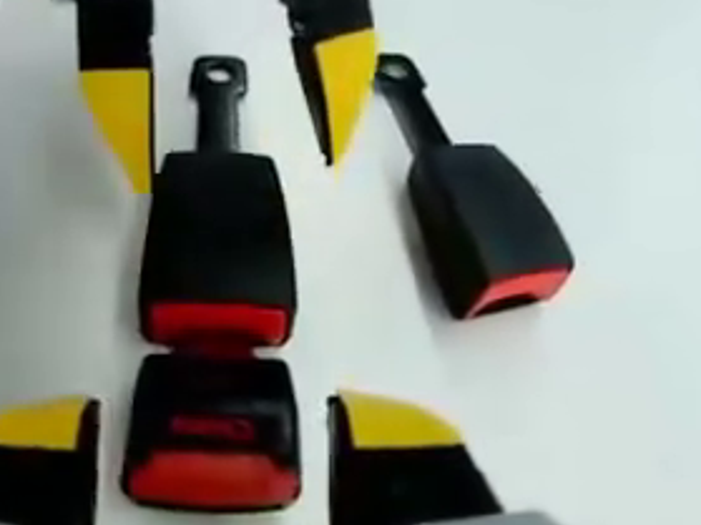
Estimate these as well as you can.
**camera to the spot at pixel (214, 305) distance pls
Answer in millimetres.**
151 millimetres

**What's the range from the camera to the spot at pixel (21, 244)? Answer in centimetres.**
17.4 centimetres

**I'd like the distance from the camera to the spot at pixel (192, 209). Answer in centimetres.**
16.7 centimetres

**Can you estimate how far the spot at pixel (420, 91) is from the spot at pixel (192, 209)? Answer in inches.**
6.0 inches

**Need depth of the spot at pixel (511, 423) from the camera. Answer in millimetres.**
191 millimetres

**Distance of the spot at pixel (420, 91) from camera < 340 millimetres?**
yep

